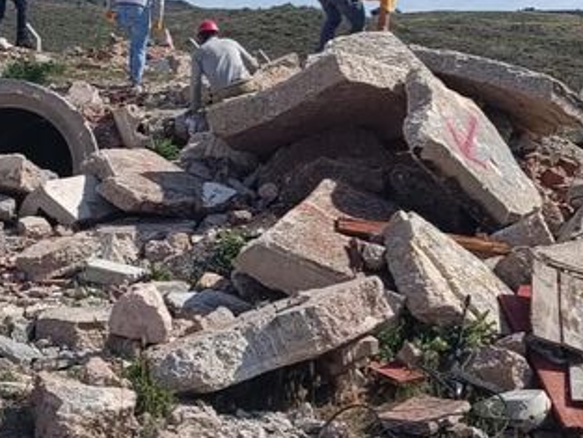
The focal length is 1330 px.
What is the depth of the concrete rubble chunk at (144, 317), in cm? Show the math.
Edges: (107, 321), (173, 321)
True size ≈ 29.1 cm
Size in pixels = 173 - 107 = 66 px
Depth = focal length · true size / size in pixels = 1330 · 29.1 / 66 = 586.4 cm
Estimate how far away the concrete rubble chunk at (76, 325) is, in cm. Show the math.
Edges: (32, 328), (107, 328)
True size ≈ 33.9 cm
Size in pixels = 107 - 32 = 75 px
Depth = focal length · true size / size in pixels = 1330 · 33.9 / 75 = 601.2 cm
